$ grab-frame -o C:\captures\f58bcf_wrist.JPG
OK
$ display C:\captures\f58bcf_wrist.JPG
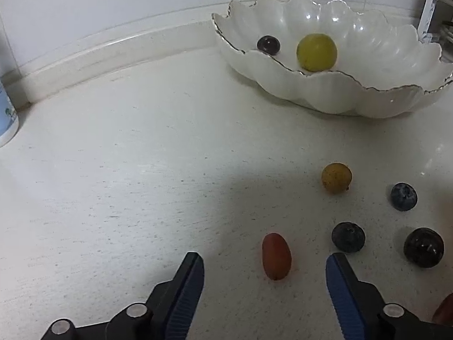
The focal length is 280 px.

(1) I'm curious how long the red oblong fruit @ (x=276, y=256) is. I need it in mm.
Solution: roughly 29 millimeters
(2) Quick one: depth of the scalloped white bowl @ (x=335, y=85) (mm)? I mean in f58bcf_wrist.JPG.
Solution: roughly 191 millimeters
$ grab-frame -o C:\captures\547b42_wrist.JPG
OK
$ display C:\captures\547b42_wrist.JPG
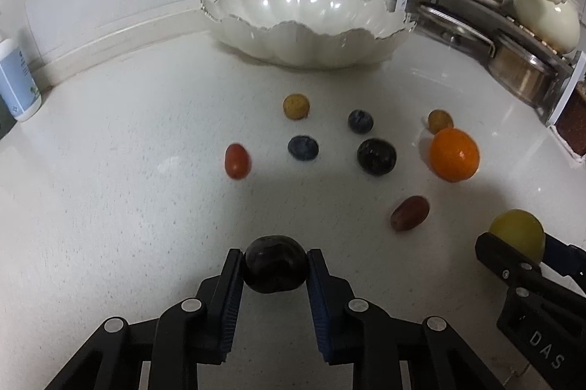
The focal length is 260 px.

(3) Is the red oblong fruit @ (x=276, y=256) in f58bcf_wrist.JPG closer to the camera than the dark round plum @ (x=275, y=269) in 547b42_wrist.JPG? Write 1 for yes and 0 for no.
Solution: 0
